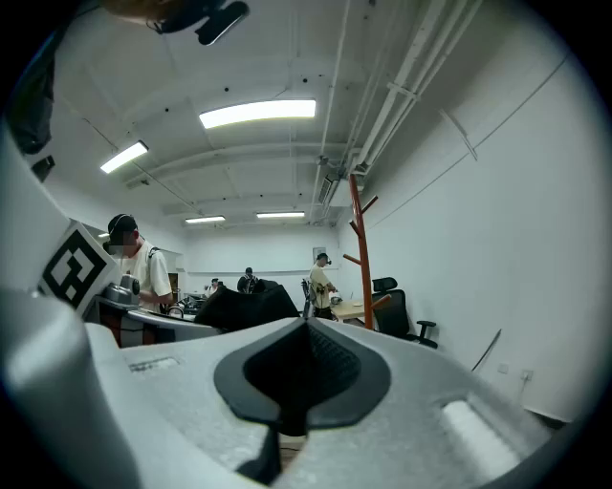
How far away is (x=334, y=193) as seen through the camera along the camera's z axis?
112.49 inches

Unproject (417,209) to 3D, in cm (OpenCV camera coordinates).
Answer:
(136.5, -45.0, 152.4)

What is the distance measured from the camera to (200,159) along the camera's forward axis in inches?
87.50

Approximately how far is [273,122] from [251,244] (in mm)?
3701

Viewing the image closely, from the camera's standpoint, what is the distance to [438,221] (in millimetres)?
1226

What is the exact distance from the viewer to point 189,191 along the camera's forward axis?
3.064m

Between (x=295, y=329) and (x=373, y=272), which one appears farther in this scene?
(x=373, y=272)

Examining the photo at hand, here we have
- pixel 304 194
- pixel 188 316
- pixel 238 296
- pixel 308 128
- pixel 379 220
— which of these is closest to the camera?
pixel 238 296

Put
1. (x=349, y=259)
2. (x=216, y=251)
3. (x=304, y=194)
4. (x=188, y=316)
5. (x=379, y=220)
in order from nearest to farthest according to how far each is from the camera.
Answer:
(x=349, y=259) < (x=188, y=316) < (x=379, y=220) < (x=304, y=194) < (x=216, y=251)

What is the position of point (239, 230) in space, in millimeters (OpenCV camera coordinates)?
(-2385, -523, 4753)

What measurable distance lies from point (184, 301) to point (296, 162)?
3.300 meters

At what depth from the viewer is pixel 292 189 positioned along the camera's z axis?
11.506ft

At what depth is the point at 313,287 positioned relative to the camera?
2294 mm

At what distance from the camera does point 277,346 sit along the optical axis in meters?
0.073

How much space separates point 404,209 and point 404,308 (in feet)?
4.301

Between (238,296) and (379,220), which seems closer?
(238,296)

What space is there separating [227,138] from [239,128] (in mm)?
309

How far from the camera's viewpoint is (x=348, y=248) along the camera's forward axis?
4039 mm

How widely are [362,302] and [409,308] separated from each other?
2.600 ft

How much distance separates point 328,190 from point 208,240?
14.547ft

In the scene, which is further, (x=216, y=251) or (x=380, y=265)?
(x=216, y=251)

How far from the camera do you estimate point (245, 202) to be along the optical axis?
12.648 ft

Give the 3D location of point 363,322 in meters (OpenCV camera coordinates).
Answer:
(1.322, 1.817, 3.058)
